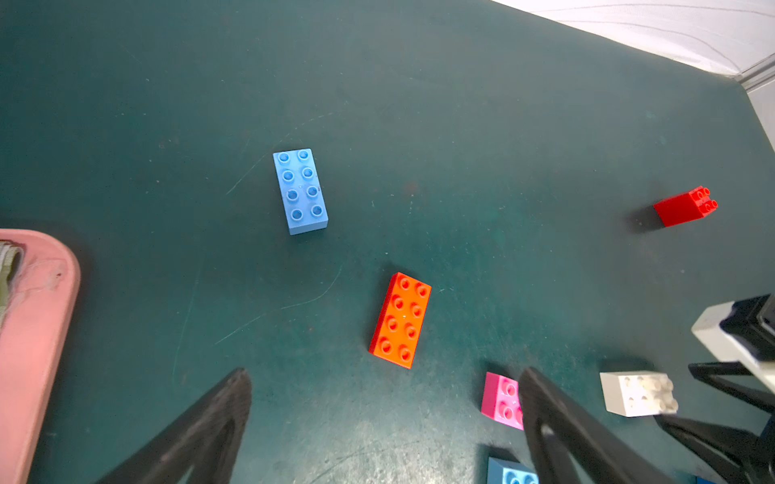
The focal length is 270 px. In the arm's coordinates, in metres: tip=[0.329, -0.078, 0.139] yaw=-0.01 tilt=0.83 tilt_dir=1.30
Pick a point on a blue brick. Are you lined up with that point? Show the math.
Blue brick: at (305, 212)
Where the gripper would land if it went straight down: (340, 359)
Offset right in the picture: about -0.036 m
Offset up in the picture: about 0.105 m
Picture right, in the arm's axes = (cos(yaw), sin(yaw)) = (cos(-0.01), sin(-0.01)) = (1.000, -0.010)
Picture up, in the arm's axes = (-sin(yaw), cos(yaw)) = (0.010, 1.000)
Move = offset right * picture right + offset up * picture up = -0.036 * (1.000, -0.010) + 0.105 * (0.010, 1.000) = (-0.035, 0.105) m
New position = tip + move = (0.329, -0.078) + (-0.035, 0.105) = (0.294, 0.027) m
Distance to move = sqrt((-0.035)^2 + 0.105^2) = 0.111 m
Lined up (within 0.02 m)? 0.111 >= 0.02, so no
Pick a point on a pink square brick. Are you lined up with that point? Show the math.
Pink square brick: at (501, 407)
Where the gripper would land if it went straight down: (340, 359)
Offset right in the picture: about 0.125 m
Offset up in the picture: about -0.035 m
Picture right, in the arm's axes = (cos(yaw), sin(yaw)) = (cos(-0.01), sin(-0.01)) = (1.000, -0.010)
Picture up, in the arm's axes = (-sin(yaw), cos(yaw)) = (0.010, 1.000)
Move = offset right * picture right + offset up * picture up = 0.125 * (1.000, -0.010) + (-0.035) * (0.010, 1.000) = (0.125, -0.036) m
New position = tip + move = (0.329, -0.078) + (0.125, -0.036) = (0.454, -0.114) m
Distance to move = sqrt(0.125^2 + (-0.036)^2) = 0.130 m
Lined up (within 0.02 m)? 0.130 >= 0.02, so no
